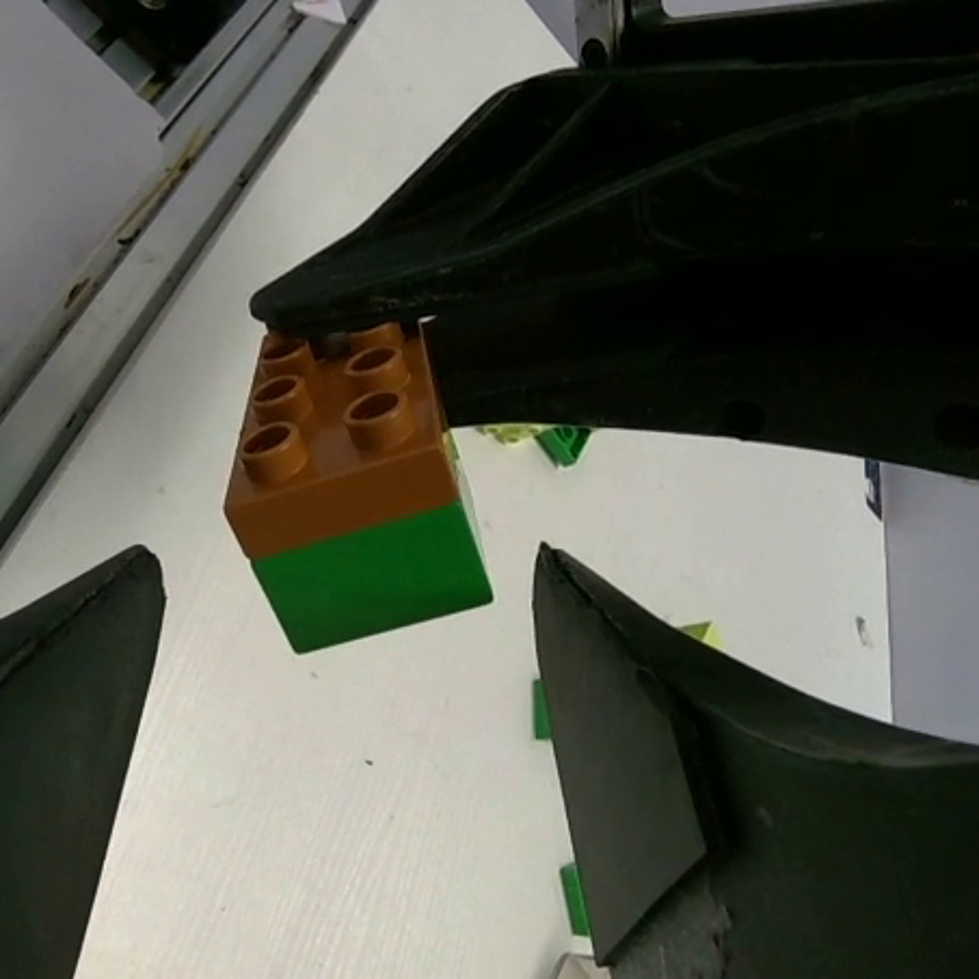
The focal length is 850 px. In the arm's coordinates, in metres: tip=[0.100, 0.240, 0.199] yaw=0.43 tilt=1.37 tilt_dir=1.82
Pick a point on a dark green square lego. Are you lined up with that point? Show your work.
Dark green square lego: at (403, 571)
Going straight down, the gripper lands at: (345, 569)
Error right in the image ≈ -0.010 m (as if seen from straight overhead; perspective puts the point's pixel right of the landing spot)
Error up in the image ≈ -0.009 m
Image right, in the arm's axes = (cos(yaw), sin(yaw)) = (cos(0.43), sin(0.43)) = (0.909, 0.417)
Image up, in the arm's axes = (-sin(yaw), cos(yaw)) = (-0.417, 0.909)
Move = error right × image right + error up × image up = -0.010 × (0.909, 0.417) + (-0.009) × (-0.417, 0.909) = (-0.005, -0.012) m
Target = tip + move = (0.100, 0.240) + (-0.005, -0.012) = (0.095, 0.228) m
Distance to move = √((-0.005)² + (-0.012)²) = 0.013 m
Lined up (within 0.02 m)? 0.013 < 0.02, so yes
